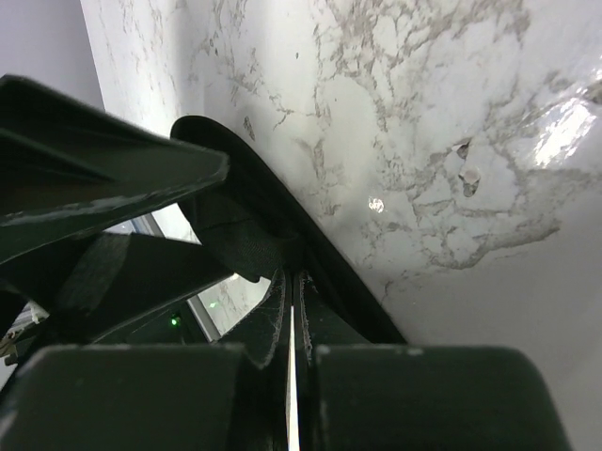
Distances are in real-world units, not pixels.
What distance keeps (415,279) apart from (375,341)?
31 millimetres

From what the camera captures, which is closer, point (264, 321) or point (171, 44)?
point (264, 321)

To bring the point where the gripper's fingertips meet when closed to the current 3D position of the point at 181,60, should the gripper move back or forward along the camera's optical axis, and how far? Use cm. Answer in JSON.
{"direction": "forward", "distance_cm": 5.0}

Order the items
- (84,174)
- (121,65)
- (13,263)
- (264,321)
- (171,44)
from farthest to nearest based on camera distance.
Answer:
(121,65)
(171,44)
(13,263)
(84,174)
(264,321)

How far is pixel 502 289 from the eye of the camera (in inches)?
3.27

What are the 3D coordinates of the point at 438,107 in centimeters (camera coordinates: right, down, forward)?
(3.1, -2.7, 8.2)

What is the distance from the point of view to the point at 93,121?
133 millimetres

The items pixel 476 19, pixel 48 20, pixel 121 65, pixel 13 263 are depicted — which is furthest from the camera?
pixel 48 20

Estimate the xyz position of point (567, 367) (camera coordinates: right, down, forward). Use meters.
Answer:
(0.056, 0.030, 0.076)

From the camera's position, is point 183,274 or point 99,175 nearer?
point 99,175

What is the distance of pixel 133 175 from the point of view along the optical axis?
4.99 inches

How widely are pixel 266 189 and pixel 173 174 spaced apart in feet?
0.123

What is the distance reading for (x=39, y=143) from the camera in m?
0.122

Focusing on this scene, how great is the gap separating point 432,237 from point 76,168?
11.4cm

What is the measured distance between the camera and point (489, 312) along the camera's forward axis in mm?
88

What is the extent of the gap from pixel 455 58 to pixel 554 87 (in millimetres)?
20

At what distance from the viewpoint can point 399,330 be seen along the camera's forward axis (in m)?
0.117

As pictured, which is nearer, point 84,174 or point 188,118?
point 84,174

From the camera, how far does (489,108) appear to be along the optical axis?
0.240 feet

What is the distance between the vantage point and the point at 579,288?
6.9cm

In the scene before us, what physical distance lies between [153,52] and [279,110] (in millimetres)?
147

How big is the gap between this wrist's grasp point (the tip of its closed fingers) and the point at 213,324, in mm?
212

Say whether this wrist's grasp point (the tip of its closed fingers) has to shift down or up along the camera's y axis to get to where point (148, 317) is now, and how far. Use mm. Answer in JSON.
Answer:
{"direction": "down", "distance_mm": 23}

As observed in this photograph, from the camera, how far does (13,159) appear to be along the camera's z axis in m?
0.122

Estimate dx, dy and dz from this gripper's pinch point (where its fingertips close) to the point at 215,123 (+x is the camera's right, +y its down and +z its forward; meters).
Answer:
(-0.035, -0.067, 0.015)

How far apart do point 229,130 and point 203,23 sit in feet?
0.156

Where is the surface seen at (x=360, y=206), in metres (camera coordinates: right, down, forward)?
(0.019, -0.006, 0.115)
